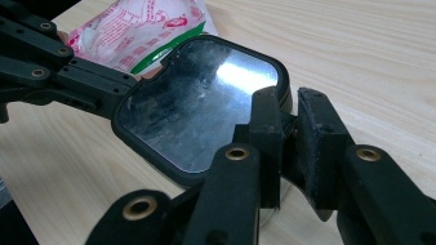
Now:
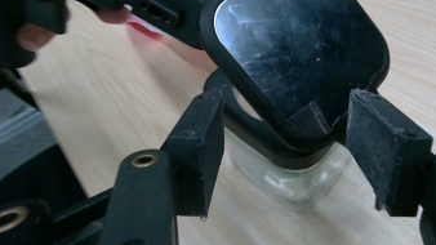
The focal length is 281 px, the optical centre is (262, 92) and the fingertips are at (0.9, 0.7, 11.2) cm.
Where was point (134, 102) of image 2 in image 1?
[88, 141]
